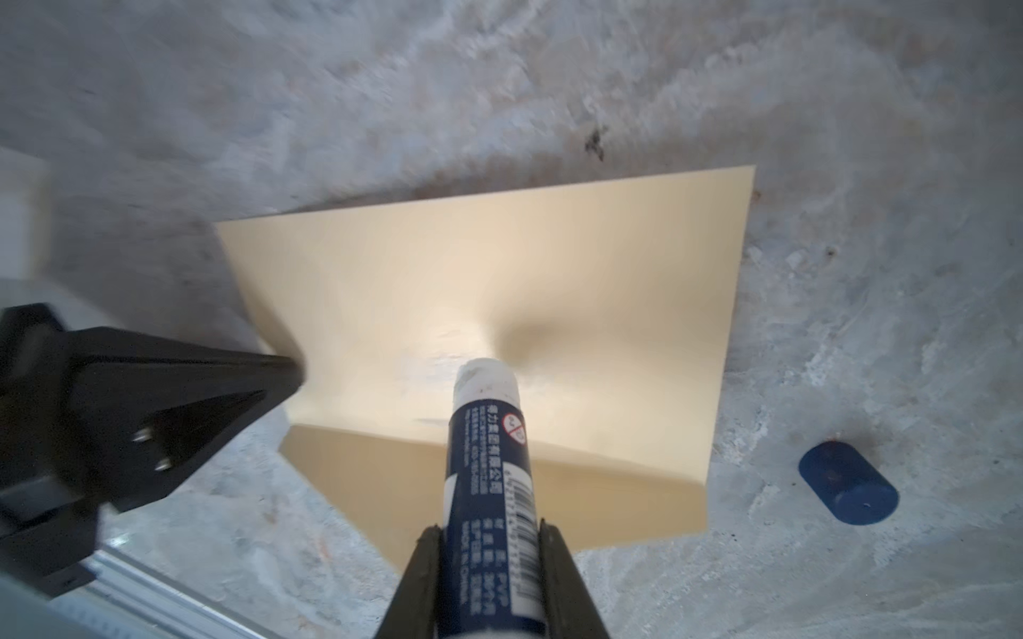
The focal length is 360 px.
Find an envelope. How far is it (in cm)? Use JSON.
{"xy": [577, 280], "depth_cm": 13.4}
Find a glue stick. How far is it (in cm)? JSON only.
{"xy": [492, 593], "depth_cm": 7.0}
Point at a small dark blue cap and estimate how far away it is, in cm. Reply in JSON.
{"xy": [847, 482], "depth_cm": 15.9}
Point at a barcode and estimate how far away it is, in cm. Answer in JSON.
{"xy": [520, 511], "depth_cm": 8.5}
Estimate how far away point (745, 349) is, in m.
0.162
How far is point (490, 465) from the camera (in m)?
0.092
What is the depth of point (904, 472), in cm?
17.6
